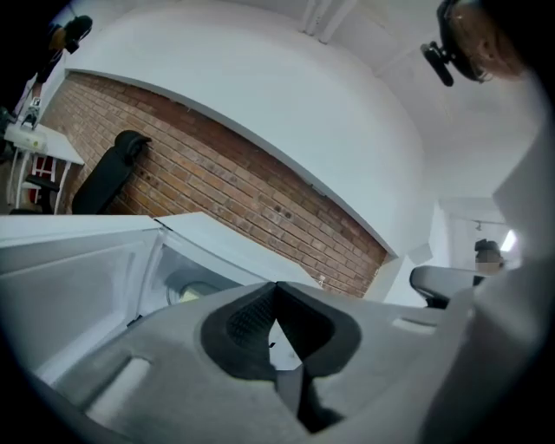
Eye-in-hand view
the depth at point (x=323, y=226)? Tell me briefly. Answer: Along the camera's viewing axis, point (x=323, y=226) is 82.9 centimeters out.
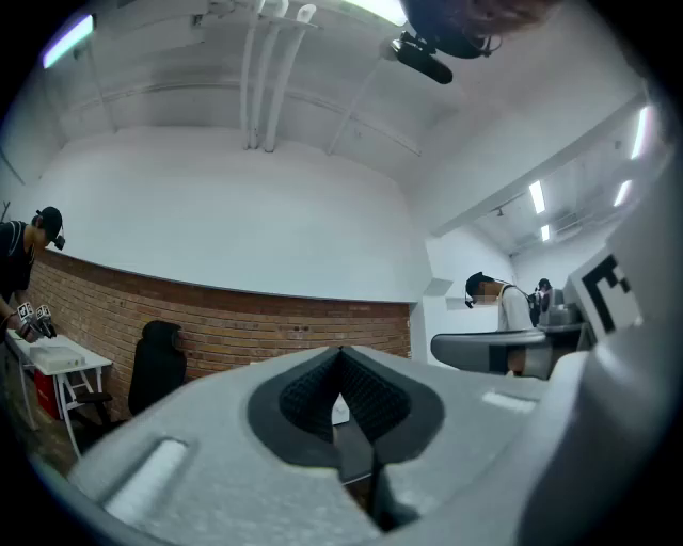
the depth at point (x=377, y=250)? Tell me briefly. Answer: Along the camera's viewing axis, point (x=377, y=250) is 150.4 centimeters out.
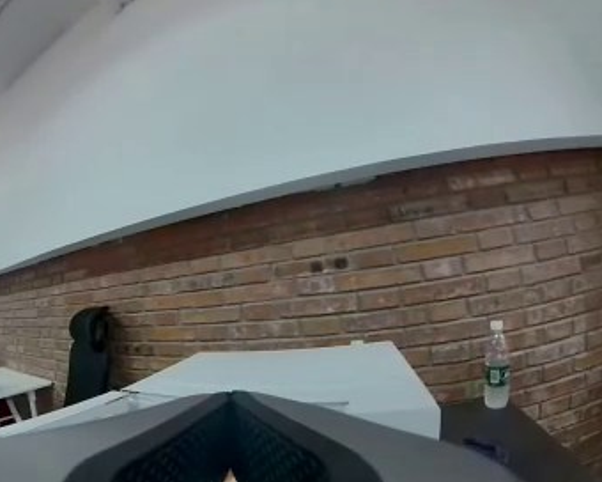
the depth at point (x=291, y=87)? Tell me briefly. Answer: Along the camera's viewing axis, point (x=291, y=87) is 76.4 centimeters out.
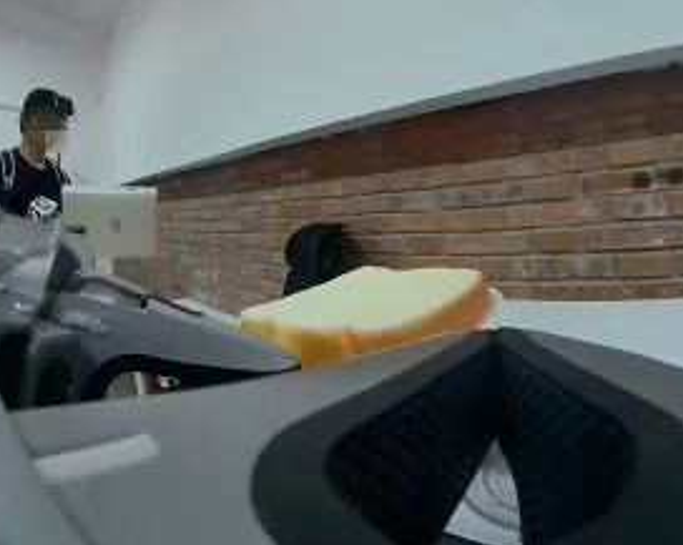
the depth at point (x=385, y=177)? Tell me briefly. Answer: Along the camera's viewing axis, point (x=385, y=177) is 109.0 centimeters out.
